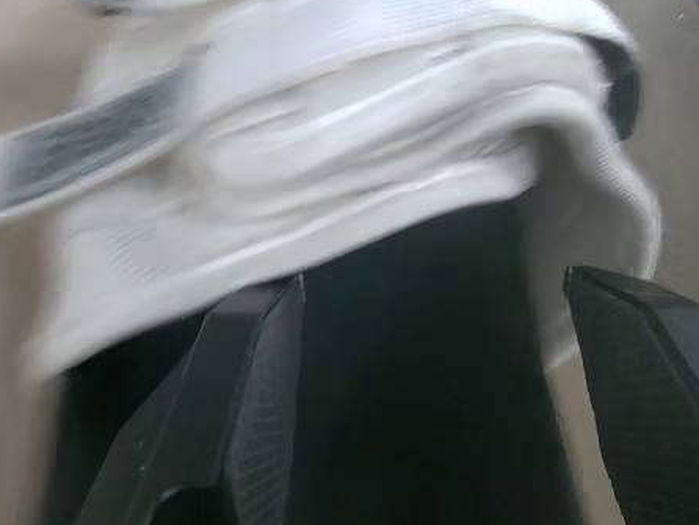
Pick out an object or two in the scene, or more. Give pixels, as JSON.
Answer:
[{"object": "black footbed", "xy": [422, 409]}]

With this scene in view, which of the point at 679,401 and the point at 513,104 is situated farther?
the point at 513,104

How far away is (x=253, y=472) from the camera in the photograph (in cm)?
6.3

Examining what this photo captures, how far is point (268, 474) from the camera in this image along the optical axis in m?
0.067

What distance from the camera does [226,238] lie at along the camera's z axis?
90 millimetres

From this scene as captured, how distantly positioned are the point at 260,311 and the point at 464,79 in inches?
1.75

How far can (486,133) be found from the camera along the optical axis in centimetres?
8.9

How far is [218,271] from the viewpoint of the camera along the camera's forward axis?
0.284 feet

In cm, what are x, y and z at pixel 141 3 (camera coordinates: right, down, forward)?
(-4.2, -5.3, 12.6)

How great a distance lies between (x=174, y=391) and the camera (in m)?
0.064

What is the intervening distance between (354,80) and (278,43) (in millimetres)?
20

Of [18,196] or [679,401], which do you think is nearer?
[679,401]

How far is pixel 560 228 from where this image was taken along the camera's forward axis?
10.6cm

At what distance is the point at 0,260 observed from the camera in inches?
5.02

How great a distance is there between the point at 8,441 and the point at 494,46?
0.333ft

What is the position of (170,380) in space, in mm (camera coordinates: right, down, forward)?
(-19, 12, 66)
